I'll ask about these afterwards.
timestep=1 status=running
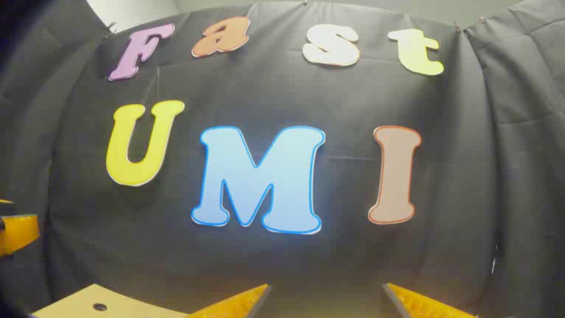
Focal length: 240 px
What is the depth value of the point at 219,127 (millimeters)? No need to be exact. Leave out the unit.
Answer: 652
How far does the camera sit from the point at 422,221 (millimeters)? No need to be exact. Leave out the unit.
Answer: 594
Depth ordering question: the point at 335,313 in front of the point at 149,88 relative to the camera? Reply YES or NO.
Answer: YES
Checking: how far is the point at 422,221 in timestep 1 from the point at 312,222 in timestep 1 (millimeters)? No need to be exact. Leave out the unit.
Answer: 344
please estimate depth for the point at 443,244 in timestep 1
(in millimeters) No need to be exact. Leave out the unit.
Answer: 542
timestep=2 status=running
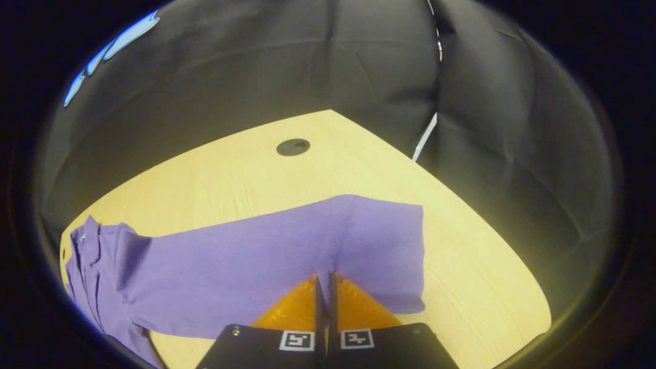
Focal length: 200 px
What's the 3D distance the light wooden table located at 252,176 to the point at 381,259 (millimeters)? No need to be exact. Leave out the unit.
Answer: 189
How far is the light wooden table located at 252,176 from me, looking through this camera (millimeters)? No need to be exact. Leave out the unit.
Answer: 236
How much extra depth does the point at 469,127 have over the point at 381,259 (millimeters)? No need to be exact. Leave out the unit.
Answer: 185
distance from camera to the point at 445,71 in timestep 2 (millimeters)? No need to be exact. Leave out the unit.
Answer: 308
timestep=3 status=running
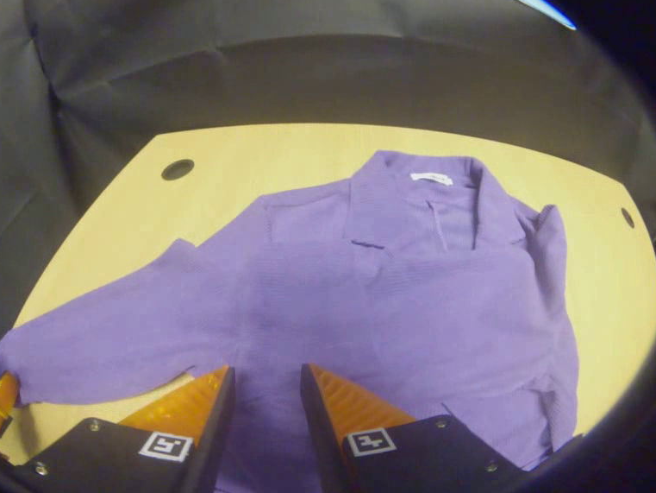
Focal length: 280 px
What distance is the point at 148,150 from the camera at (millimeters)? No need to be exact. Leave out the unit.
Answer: 417
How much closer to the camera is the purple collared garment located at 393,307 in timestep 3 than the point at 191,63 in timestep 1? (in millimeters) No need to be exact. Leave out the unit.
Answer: 533
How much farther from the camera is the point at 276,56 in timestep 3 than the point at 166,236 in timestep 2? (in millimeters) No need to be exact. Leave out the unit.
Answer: 165
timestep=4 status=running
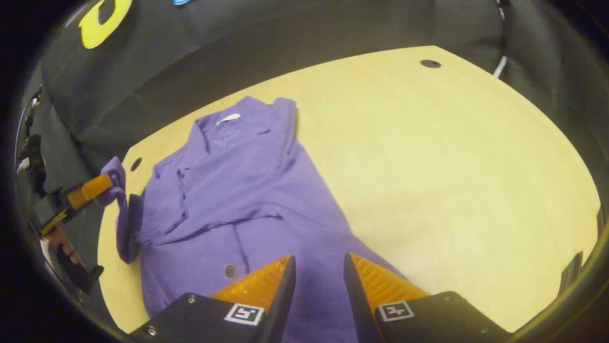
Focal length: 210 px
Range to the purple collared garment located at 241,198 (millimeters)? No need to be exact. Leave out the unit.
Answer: 242
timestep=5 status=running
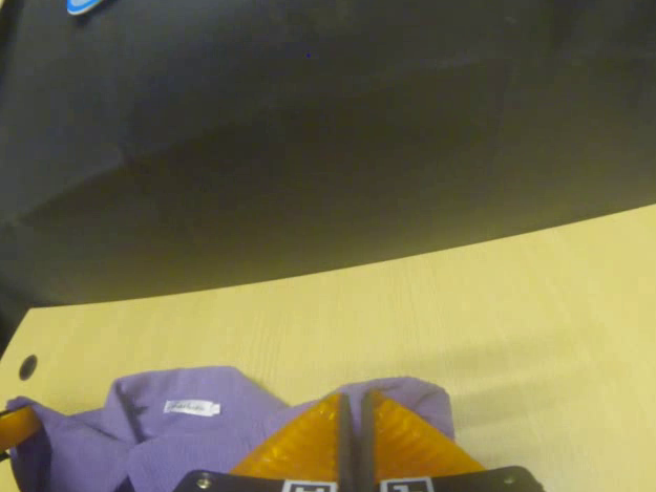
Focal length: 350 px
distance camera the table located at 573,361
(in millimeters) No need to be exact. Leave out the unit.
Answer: 184
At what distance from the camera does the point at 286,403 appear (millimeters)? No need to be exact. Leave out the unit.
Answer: 226
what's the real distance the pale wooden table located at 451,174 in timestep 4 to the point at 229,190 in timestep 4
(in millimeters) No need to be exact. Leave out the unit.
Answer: 289
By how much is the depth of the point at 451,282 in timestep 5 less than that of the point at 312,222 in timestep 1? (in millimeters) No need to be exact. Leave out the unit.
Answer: 299
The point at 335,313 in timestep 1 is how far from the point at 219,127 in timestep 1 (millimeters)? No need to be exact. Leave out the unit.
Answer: 705
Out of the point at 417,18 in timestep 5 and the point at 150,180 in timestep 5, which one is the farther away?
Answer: point at 150,180 in timestep 5
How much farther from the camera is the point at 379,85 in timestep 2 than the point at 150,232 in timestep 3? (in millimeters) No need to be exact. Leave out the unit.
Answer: 99
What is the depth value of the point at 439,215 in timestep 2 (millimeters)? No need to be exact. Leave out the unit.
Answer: 162
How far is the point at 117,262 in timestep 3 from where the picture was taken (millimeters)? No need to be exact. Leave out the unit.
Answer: 248
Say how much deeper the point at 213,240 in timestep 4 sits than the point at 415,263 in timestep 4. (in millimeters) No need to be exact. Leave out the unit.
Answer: 62
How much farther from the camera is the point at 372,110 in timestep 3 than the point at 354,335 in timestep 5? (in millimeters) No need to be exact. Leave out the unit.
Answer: 128
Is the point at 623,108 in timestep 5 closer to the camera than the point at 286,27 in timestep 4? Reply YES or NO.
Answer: YES
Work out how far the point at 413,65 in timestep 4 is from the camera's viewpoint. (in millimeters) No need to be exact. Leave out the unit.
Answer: 389
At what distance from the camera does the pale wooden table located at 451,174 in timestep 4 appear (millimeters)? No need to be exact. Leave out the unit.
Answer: 207
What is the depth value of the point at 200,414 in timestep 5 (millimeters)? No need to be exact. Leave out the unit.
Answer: 221
